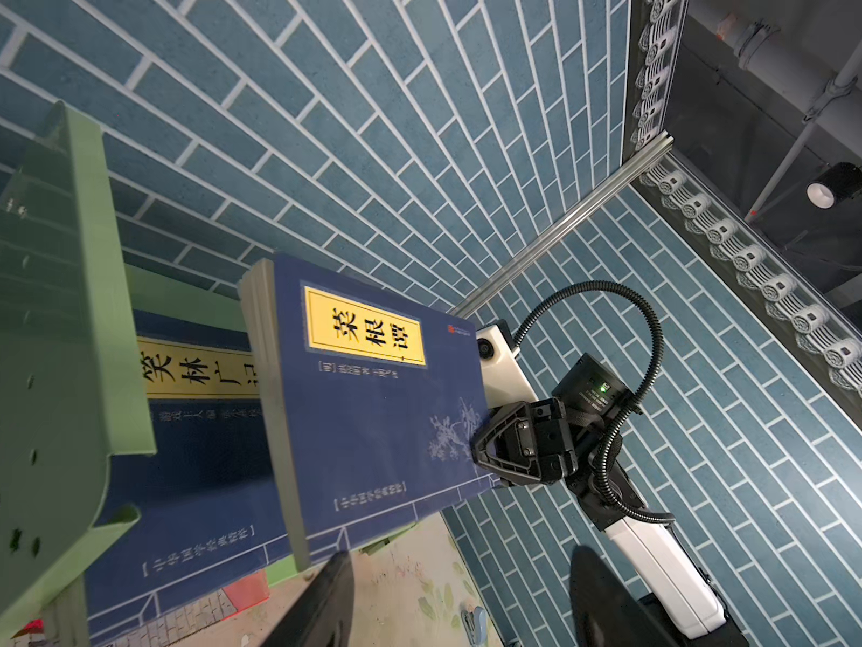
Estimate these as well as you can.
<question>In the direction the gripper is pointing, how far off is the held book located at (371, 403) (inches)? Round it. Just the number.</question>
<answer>4</answer>
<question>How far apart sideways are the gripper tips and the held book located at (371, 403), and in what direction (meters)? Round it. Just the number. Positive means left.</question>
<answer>+0.05</answer>
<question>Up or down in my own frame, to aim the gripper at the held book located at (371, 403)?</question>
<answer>down</answer>
